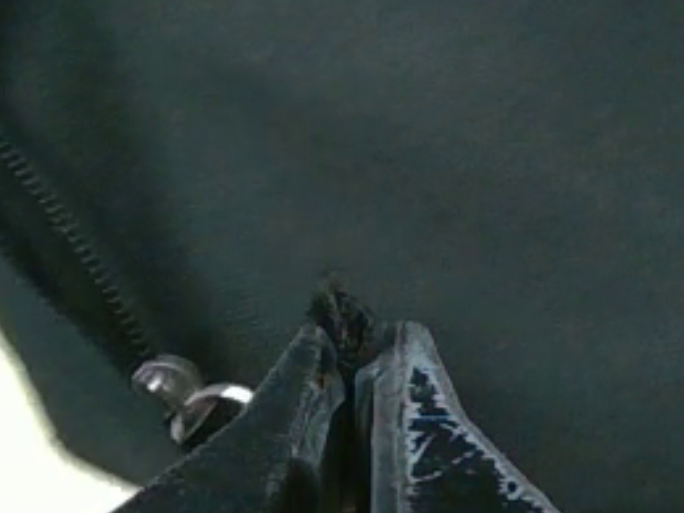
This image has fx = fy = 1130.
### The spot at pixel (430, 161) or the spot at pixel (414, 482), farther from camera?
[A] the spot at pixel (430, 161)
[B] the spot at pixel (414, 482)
[A] the spot at pixel (430, 161)

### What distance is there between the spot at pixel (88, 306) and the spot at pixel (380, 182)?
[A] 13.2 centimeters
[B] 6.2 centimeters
[B] 6.2 centimeters

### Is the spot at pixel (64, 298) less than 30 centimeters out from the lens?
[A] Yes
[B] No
[A] Yes

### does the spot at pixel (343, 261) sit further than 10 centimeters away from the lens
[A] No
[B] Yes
[B] Yes

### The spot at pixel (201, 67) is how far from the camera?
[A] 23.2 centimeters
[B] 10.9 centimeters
[A] 23.2 centimeters

